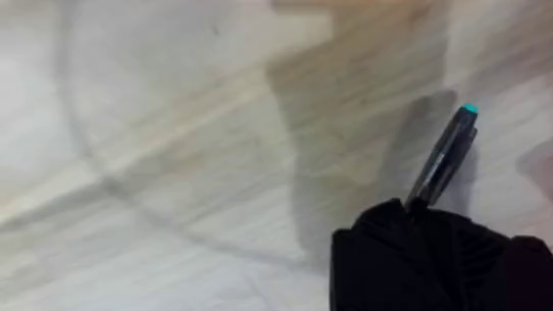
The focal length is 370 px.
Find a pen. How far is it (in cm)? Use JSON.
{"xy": [443, 162], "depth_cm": 18.4}
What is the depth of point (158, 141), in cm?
20.9
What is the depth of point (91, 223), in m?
0.230
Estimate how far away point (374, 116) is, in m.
0.209
